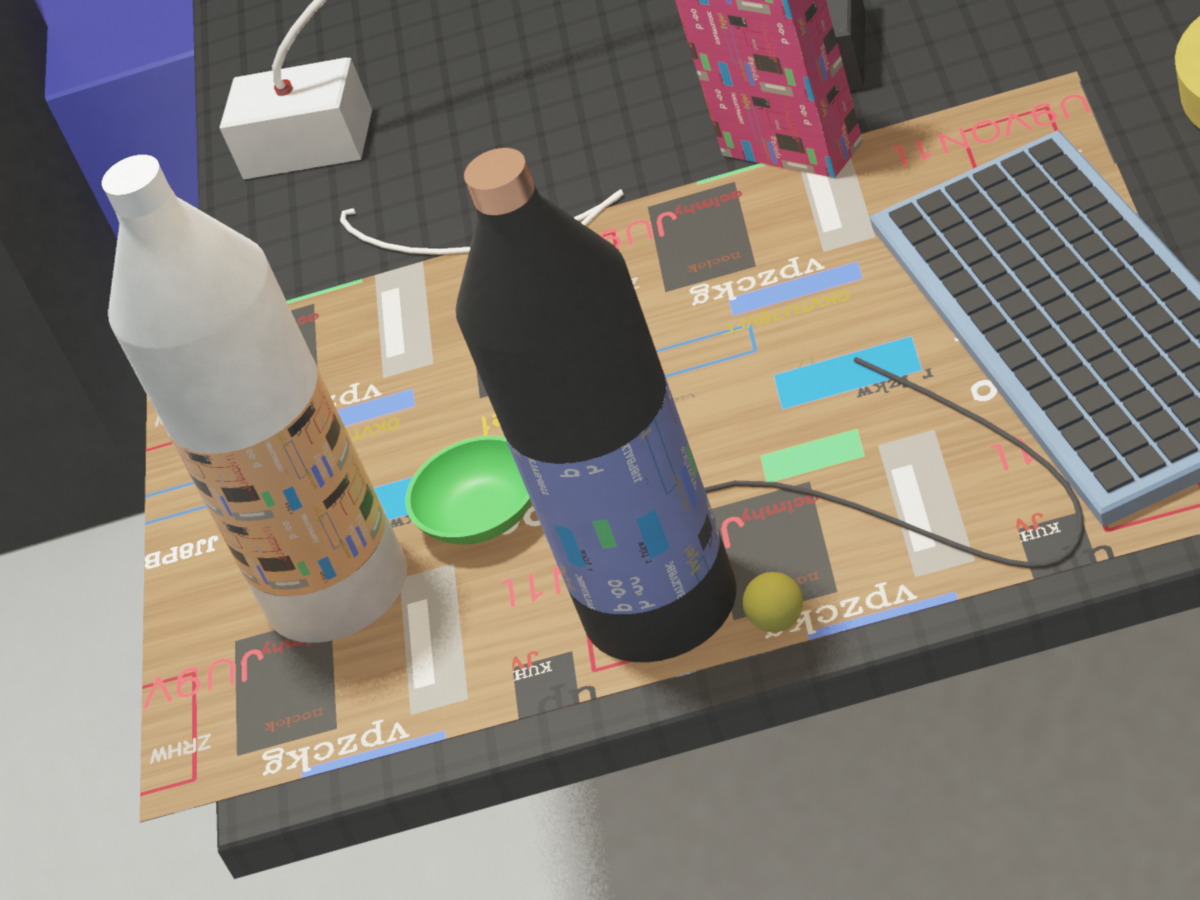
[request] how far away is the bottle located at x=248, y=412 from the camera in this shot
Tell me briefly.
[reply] 1.41 m, roughly.
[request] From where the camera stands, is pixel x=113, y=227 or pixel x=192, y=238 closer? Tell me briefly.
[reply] pixel x=192, y=238
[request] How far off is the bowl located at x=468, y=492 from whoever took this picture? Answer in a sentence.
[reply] It's about 1.58 m away.
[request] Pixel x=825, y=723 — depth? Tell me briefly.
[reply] 2.49 m from the camera.
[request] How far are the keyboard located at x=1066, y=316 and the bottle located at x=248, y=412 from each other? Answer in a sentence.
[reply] I'd say 0.47 m.
